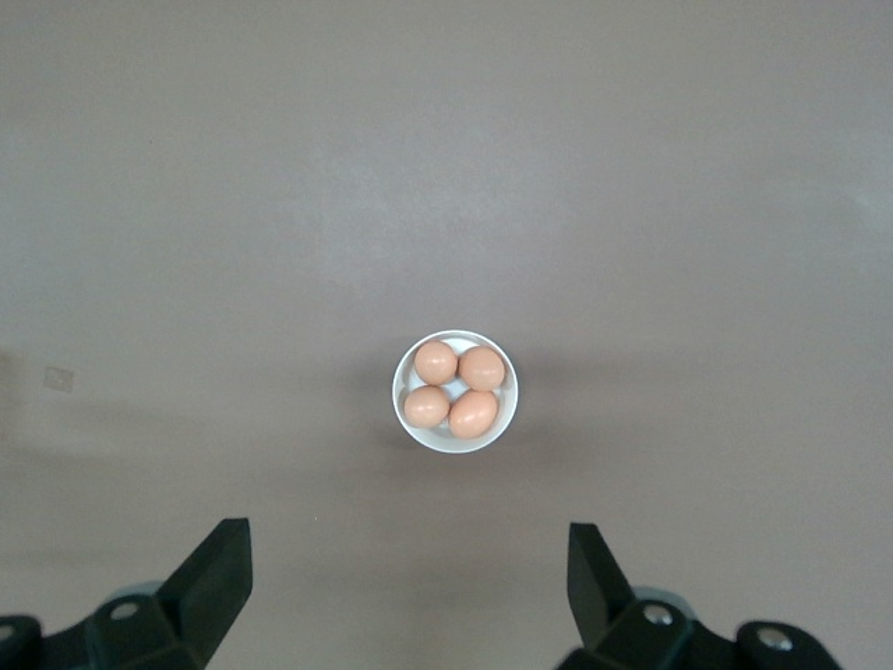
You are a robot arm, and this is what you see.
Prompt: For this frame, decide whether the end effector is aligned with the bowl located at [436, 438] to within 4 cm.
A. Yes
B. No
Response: B

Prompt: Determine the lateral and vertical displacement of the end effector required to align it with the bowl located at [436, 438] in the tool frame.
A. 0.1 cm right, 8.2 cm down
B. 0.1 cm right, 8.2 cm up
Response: A

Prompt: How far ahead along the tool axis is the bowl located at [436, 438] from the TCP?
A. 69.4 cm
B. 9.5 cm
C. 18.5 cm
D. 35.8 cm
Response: D

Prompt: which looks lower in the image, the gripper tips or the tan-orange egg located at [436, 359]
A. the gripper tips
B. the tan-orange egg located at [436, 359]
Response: A

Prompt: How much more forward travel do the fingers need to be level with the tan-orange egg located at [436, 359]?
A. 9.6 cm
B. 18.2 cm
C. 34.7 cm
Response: C

